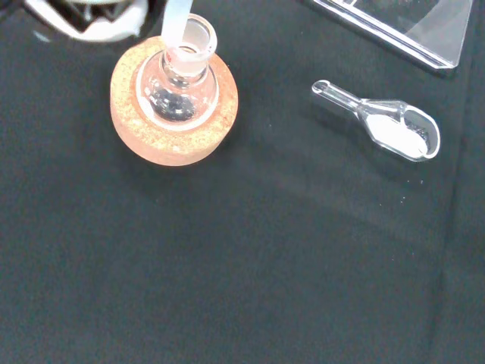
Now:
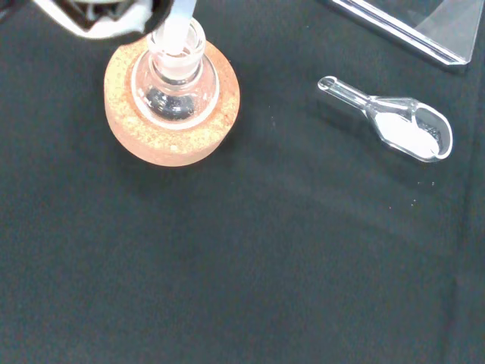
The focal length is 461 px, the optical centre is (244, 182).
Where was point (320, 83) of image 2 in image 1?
[314, 87]
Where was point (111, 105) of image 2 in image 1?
[117, 108]
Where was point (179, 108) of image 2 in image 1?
[180, 111]
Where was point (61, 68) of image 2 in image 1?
[68, 73]
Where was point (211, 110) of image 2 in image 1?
[211, 112]
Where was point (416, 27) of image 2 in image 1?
[406, 33]
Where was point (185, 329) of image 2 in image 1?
[187, 319]
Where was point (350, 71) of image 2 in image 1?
[343, 75]
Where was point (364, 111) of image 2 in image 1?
[355, 113]
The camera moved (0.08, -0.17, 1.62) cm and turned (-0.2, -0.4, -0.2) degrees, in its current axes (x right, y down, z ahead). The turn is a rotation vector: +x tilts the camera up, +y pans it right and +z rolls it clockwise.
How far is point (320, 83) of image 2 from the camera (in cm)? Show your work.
Match in image 1: (314, 87)
Lens distortion: small
Without the rotation = (314, 87) rotated by (0.2, 0.4, 0.2) degrees = (318, 85)
Parallax in x = 318 - 320 = -2 px, too small to triangulate
Depth ≈ 32.6 cm
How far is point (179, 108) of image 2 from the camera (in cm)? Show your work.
Match in image 1: (180, 111)
Lens distortion: small
Without the rotation = (180, 111) rotated by (0.2, 0.4, 0.2) degrees = (183, 109)
Parallax in x = 183 - 179 = 4 px, too small to triangulate
Depth ≈ 26.1 cm
